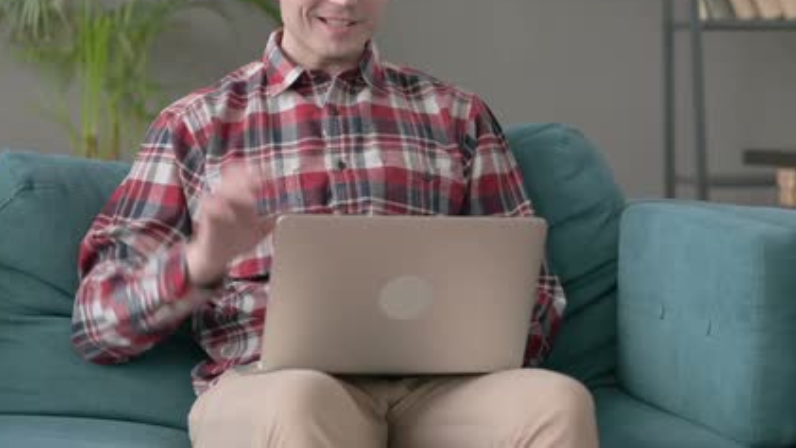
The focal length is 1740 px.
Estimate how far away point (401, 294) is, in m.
1.894
